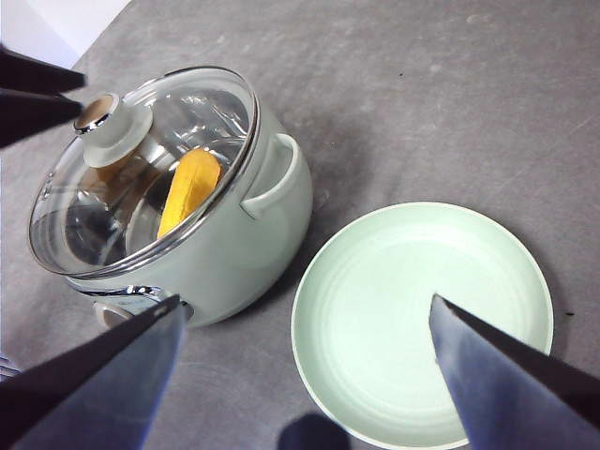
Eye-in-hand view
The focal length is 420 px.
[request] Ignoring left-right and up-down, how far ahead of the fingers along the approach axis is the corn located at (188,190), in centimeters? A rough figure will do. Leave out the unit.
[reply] 30
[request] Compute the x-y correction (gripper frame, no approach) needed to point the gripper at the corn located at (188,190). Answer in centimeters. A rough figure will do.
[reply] 12 left; 5 down
